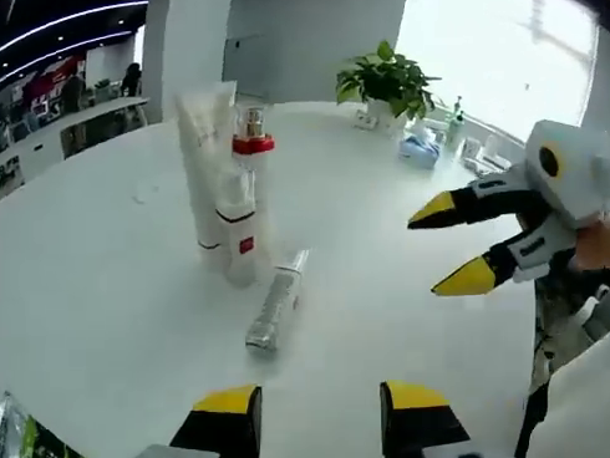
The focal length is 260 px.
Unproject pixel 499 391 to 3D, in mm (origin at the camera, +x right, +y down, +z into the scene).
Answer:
(196, 154, 170)

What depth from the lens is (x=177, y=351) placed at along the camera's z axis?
18.8cm

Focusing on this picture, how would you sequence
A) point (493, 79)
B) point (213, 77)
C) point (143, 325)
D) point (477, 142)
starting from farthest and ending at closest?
1. point (213, 77)
2. point (493, 79)
3. point (477, 142)
4. point (143, 325)

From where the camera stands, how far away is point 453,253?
0.349 metres

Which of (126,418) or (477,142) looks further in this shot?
(477,142)

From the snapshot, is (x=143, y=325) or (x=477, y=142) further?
(x=477, y=142)

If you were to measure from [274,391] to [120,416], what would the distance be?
13.4 cm

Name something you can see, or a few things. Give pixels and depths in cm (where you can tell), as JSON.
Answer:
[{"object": "white table", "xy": [93, 275], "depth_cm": 23.9}, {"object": "small clear bottle", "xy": [276, 304]}, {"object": "pump bottle", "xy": [243, 207], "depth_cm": 20.8}, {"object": "potted plant", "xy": [386, 76], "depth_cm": 80.6}, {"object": "dark cable", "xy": [535, 387]}, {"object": "white tube", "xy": [203, 157], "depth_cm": 19.7}]

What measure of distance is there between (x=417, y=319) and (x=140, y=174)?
544 mm

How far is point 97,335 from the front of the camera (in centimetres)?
18.1

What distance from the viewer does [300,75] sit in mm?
2527

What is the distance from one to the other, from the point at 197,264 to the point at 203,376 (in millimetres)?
132

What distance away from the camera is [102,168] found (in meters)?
0.491

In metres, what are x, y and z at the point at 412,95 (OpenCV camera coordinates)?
(0.381, -0.507, 0.822)

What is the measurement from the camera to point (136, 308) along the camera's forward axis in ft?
0.707

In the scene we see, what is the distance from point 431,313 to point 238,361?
0.669 ft

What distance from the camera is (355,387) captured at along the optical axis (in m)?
0.180

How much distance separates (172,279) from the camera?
0.253m
